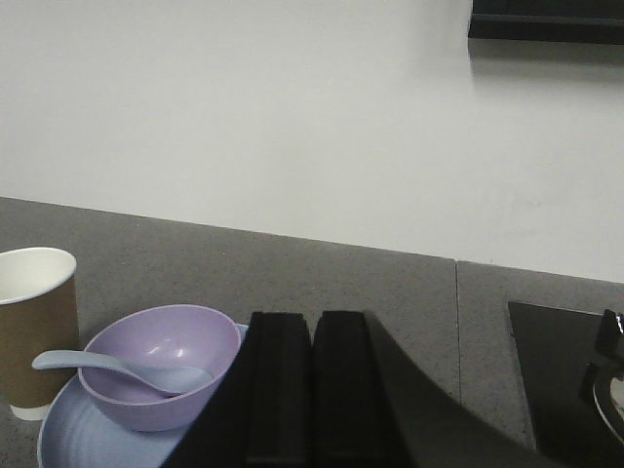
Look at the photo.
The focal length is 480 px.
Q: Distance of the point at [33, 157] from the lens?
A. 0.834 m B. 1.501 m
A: A. 0.834 m
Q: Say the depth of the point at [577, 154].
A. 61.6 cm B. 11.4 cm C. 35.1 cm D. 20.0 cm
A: A. 61.6 cm
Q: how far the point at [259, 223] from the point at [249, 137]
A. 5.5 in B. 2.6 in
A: A. 5.5 in
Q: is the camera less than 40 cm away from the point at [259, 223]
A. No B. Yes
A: A. No
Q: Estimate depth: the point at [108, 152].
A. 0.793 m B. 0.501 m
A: A. 0.793 m
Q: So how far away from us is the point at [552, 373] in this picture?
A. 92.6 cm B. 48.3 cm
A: B. 48.3 cm
